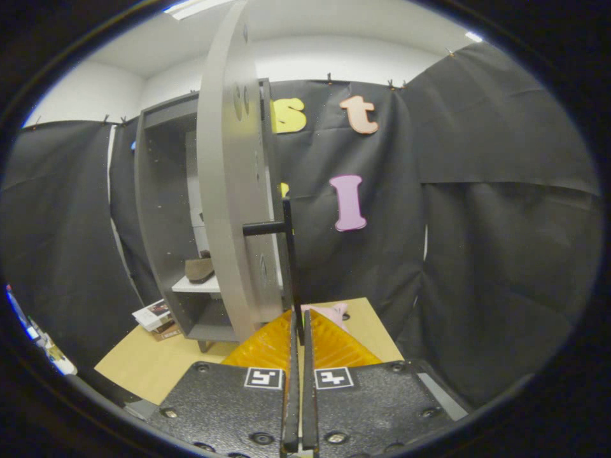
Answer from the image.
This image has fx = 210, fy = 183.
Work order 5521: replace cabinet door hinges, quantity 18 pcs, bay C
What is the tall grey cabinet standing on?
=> The cabinet is standing on a table.
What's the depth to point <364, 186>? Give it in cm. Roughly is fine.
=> It's 101 cm away.
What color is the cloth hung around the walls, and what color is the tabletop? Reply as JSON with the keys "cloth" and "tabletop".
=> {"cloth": "black", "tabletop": "light tan"}
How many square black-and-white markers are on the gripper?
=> There are two square black-and-white markers on the gripper.
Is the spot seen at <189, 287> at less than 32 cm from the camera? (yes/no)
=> No.
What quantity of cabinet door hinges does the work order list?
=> 18 pcs
